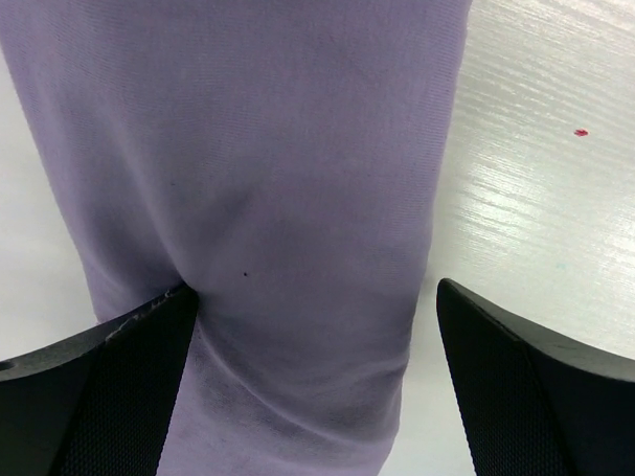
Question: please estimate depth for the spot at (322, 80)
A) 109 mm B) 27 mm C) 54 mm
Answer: A

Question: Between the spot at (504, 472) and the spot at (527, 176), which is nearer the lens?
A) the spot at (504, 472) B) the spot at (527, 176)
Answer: A

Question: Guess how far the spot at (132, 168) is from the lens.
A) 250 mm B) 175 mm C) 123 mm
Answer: C

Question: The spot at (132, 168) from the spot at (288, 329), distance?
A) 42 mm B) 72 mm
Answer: B

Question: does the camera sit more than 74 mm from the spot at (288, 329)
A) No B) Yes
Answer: B

